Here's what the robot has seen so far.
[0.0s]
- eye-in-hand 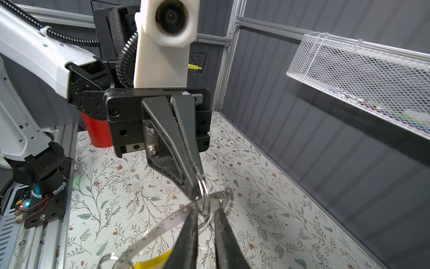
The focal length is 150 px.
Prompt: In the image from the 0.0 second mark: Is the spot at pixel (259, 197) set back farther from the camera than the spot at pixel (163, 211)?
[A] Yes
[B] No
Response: [A]

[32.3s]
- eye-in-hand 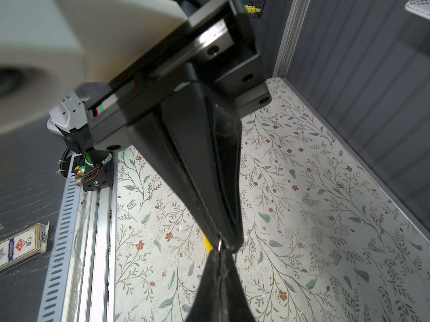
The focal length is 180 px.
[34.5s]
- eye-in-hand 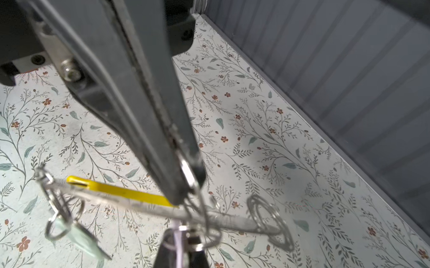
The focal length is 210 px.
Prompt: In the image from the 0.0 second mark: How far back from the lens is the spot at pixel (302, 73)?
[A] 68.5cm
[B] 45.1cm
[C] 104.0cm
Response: [B]

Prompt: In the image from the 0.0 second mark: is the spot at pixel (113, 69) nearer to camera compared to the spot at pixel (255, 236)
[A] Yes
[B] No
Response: [A]

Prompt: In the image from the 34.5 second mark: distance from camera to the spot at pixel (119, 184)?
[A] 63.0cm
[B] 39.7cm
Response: [B]

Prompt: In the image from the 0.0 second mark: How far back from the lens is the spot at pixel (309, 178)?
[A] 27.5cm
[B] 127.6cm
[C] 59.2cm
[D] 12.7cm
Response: [C]

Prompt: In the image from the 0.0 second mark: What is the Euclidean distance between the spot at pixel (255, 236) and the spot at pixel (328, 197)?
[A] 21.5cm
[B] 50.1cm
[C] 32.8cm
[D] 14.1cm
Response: [C]

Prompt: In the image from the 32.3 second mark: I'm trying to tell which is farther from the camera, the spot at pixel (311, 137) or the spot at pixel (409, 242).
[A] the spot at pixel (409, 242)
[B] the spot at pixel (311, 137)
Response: [B]

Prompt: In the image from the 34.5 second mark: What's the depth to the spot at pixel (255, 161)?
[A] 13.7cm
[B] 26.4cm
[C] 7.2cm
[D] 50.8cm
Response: [D]

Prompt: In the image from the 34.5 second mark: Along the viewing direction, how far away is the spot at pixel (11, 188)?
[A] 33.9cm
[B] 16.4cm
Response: [A]

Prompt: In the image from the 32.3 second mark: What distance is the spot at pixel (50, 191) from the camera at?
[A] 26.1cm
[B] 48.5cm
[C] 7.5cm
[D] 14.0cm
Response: [B]

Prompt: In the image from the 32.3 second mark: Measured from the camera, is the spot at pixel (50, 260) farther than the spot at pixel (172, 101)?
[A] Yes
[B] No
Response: [A]

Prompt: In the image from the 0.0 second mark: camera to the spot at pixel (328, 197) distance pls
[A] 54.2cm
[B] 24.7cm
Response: [A]

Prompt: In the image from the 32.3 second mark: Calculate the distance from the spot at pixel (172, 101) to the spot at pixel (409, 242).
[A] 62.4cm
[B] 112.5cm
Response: [A]

